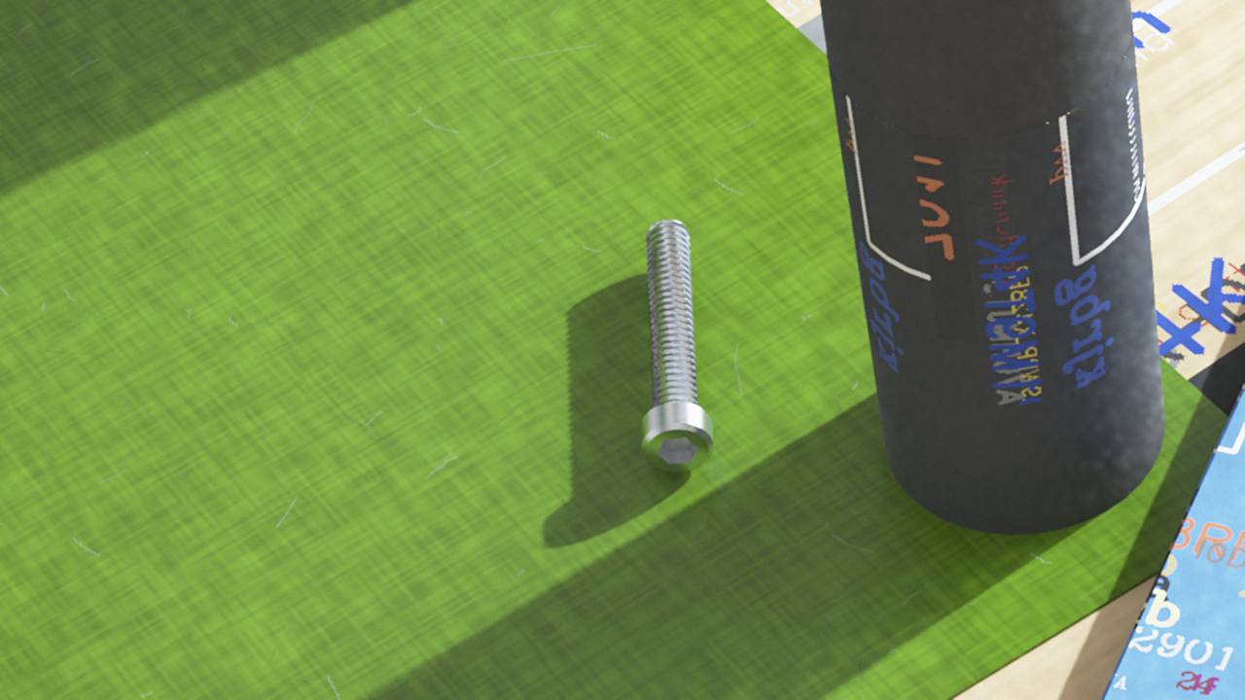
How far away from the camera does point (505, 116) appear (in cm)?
107.2

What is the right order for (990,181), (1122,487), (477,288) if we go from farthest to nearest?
(477,288) → (1122,487) → (990,181)

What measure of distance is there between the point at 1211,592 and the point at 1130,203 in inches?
3.21

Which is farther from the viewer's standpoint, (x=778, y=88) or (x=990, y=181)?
(x=778, y=88)

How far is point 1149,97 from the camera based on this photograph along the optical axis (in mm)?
1047

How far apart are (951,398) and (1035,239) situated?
0.163ft

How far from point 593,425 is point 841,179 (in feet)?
0.29

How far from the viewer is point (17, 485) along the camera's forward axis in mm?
1011

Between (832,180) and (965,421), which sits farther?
(832,180)

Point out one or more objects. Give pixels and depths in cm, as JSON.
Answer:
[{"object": "bolt", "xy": [673, 357], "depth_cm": 99.3}]

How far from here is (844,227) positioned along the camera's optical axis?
1031 millimetres

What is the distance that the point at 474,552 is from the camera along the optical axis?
0.98m

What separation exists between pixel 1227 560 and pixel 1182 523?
0.01 metres

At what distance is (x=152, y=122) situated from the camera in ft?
3.57

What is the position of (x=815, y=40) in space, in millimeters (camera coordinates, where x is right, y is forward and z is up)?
(45, 1077, 73)

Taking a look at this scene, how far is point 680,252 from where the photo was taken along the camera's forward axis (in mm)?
1016

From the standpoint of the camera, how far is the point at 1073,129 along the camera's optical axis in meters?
0.88

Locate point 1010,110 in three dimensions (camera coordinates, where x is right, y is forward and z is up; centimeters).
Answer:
(7.4, 87.3, 4.6)
